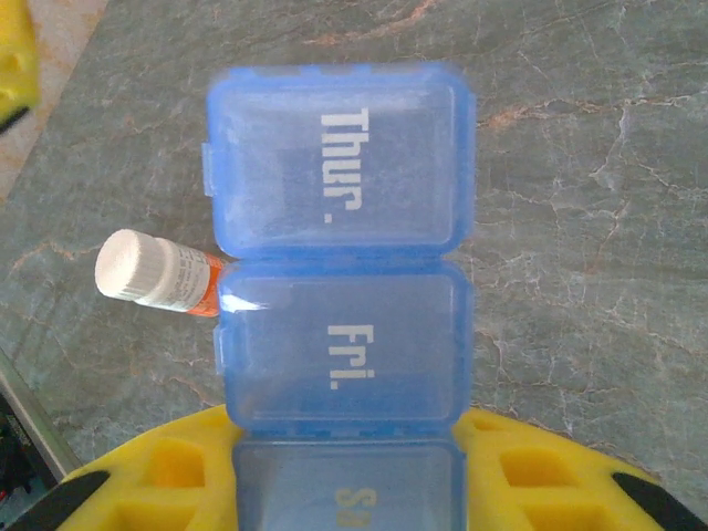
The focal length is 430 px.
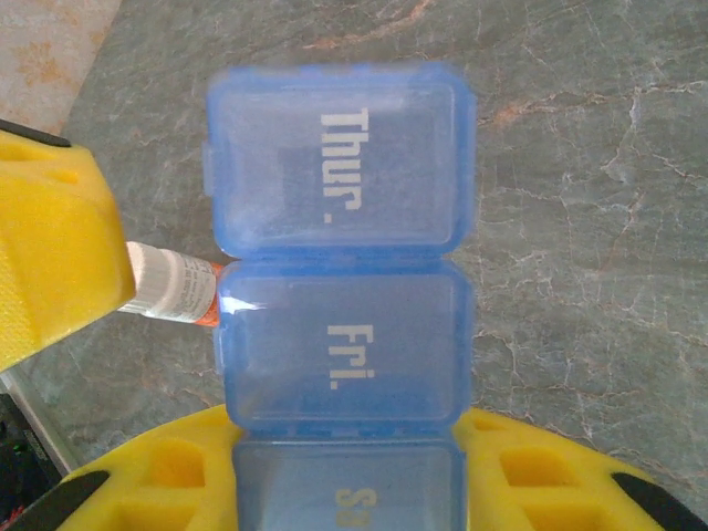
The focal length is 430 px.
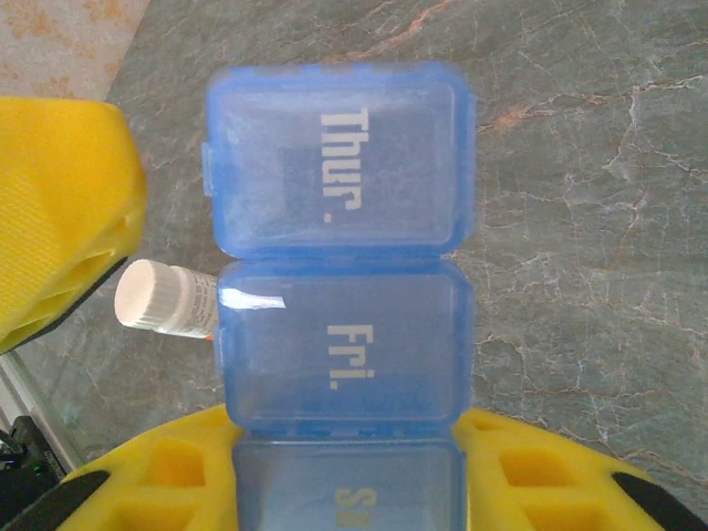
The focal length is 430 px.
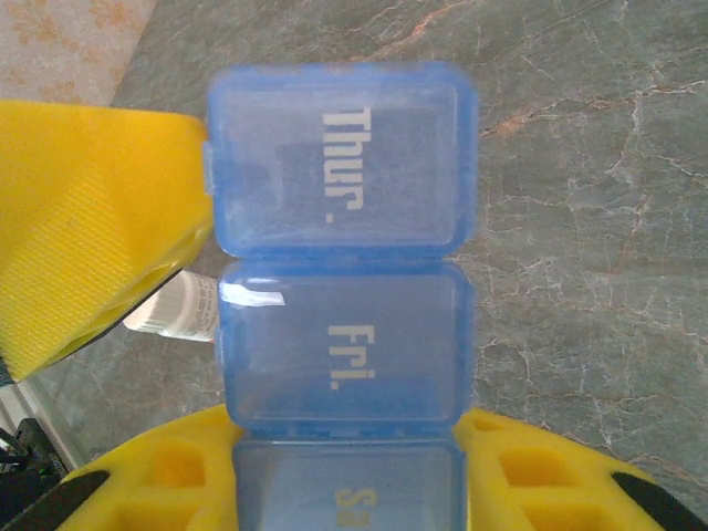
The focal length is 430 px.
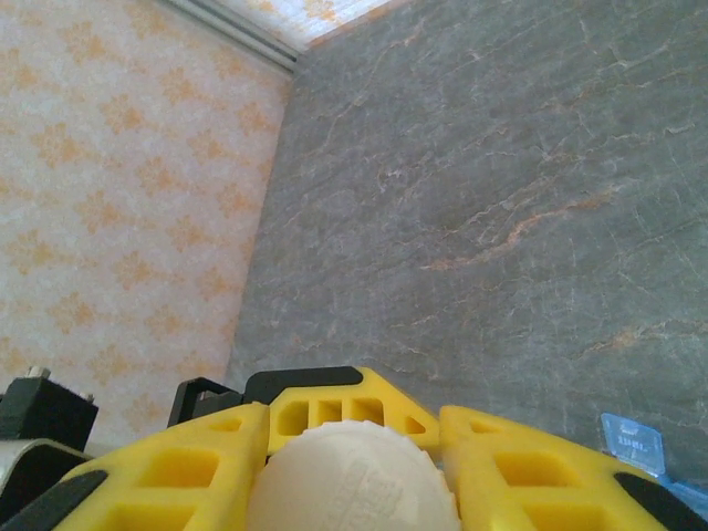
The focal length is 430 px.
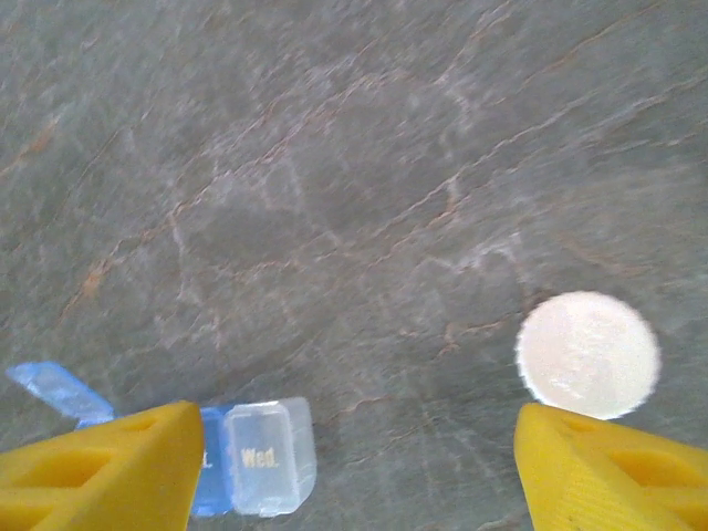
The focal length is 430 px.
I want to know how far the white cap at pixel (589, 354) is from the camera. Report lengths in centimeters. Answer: ~13.6 centimetres.
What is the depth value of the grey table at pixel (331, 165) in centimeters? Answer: ~19.1 centimetres.
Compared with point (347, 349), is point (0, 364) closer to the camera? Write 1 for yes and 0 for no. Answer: 0
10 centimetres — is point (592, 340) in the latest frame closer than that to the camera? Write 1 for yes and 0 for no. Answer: 0
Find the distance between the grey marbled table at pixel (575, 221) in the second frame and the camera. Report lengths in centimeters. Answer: ~21.3 centimetres.
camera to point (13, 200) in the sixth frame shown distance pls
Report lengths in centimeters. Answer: ~26.2 centimetres.
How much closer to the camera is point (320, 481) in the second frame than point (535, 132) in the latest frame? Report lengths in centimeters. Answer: 9.3 centimetres.
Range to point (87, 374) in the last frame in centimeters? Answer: ~22.8 centimetres.
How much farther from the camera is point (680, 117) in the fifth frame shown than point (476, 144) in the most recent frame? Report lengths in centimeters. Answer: 11.0 centimetres.
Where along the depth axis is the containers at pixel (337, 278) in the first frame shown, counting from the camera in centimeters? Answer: ~6.6 centimetres.
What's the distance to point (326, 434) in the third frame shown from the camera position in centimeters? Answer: ~7.0 centimetres.
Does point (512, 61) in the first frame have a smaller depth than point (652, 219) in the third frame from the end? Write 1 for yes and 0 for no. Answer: 0
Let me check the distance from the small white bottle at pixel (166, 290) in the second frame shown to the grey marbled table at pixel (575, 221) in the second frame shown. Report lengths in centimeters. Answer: ~22.9 centimetres.
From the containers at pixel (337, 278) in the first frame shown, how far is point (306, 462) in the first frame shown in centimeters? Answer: ~3.0 centimetres.
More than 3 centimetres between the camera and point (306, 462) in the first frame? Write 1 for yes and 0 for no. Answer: 1
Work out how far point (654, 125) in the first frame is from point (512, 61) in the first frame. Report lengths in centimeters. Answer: ~8.8 centimetres.
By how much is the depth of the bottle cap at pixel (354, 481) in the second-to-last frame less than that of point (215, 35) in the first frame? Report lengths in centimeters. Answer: 33.5 centimetres.
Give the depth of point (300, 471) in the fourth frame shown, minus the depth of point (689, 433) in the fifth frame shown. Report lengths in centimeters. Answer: -18.2 centimetres.
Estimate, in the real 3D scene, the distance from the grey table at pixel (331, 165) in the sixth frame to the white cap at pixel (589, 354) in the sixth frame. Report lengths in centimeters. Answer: ~12.4 centimetres.
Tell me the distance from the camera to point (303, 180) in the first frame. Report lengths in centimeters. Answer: ~6.4 centimetres.
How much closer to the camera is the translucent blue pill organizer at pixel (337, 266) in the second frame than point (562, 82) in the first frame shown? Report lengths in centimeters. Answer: 17.4 centimetres.
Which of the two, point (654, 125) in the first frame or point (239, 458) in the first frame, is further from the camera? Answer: Point (654, 125) in the first frame.
